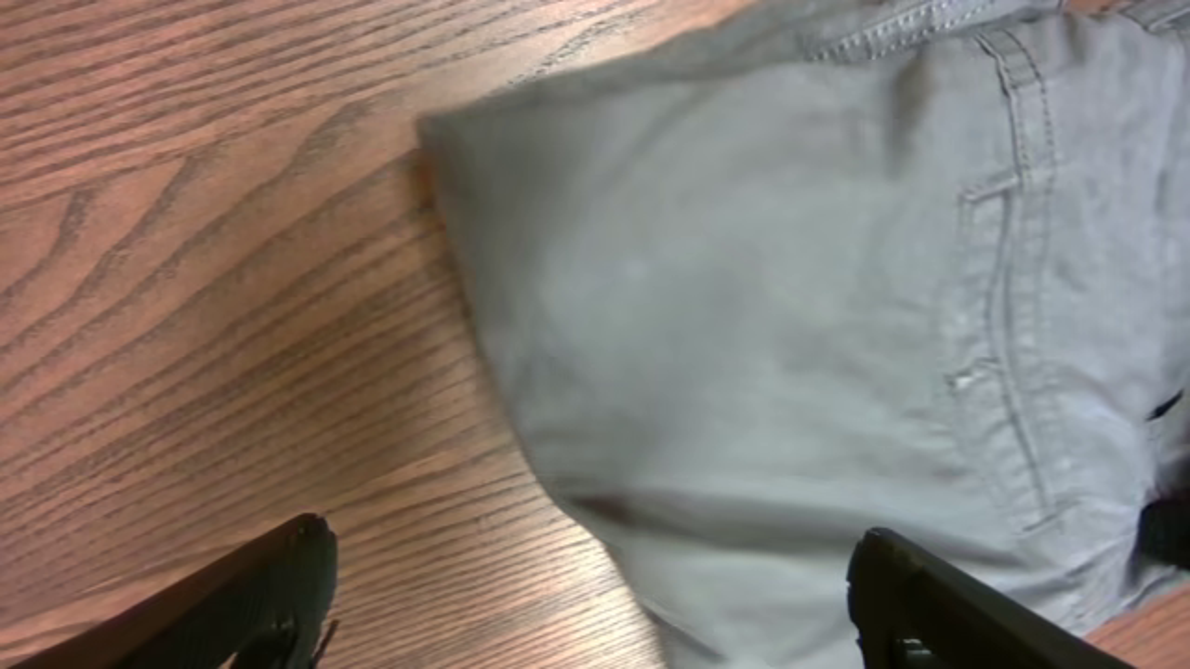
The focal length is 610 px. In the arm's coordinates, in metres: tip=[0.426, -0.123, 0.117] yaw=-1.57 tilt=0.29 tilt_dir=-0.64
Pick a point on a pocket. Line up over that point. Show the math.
Pocket: at (990, 428)
Spot straight below the gripper: (533, 354)
Gap right in the image ≈ 0.195 m
Gap up in the image ≈ -0.040 m
Image right, in the arm's axes = (cos(yaw), sin(yaw)) = (cos(-1.57), sin(-1.57)) = (0.001, -1.000)
Image up, in the arm's axes = (-sin(yaw), cos(yaw)) = (1.000, 0.001)
Move = gap right × image right + gap up × image up = 0.195 × (0.001, -1.000) + (-0.040) × (1.000, 0.001) = (-0.040, -0.195) m
Goal = tip + move = (0.426, -0.123) + (-0.040, -0.195) = (0.386, -0.318) m
Distance to move = √((-0.040)² + (-0.195)²) = 0.199 m
Lined up before the move (within 0.02 m)? 0.199 ≥ 0.02, so no
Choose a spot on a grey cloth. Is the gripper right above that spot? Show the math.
Grey cloth: at (820, 231)
Spot straight below the gripper: (533, 354)
Gap right in the image ≈ 0.105 m
Gap up in the image ≈ 0.043 m
Image right, in the arm's axes = (cos(yaw), sin(yaw)) = (cos(-1.57), sin(-1.57)) = (0.001, -1.000)
Image up, in the arm's axes = (-sin(yaw), cos(yaw)) = (1.000, 0.001)
Move = gap right × image right + gap up × image up = 0.105 × (0.001, -1.000) + 0.043 × (1.000, 0.001) = (0.043, -0.105) m
Goal = tip + move = (0.426, -0.123) + (0.043, -0.105) = (0.469, -0.228) m
Distance to move = √(0.043² + (-0.105)²) = 0.113 m
Lined up (within 0.02 m)? 0.113 ≥ 0.02, so no
